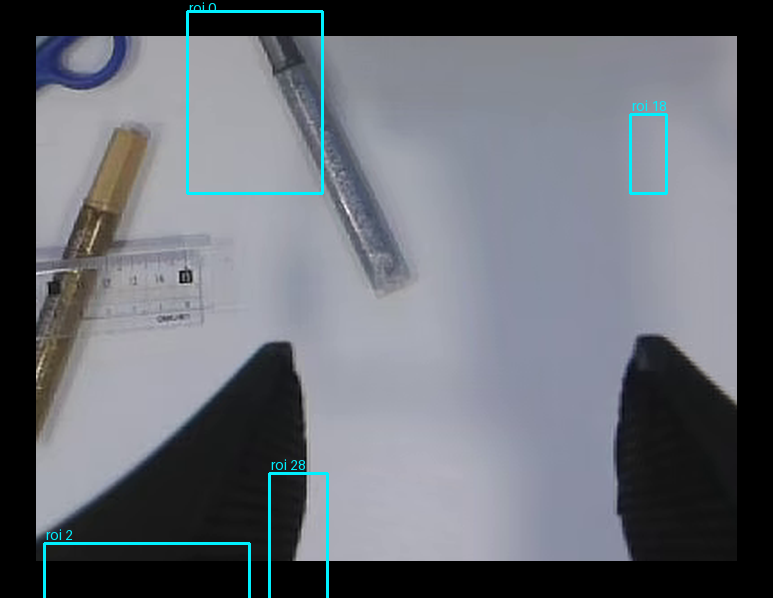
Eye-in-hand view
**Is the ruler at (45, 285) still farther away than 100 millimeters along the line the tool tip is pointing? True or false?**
True

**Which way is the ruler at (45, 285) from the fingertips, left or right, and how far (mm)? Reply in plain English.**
The left/right gap between the gripper fingers and the ruler at (45, 285) measures 155 millimeters left.

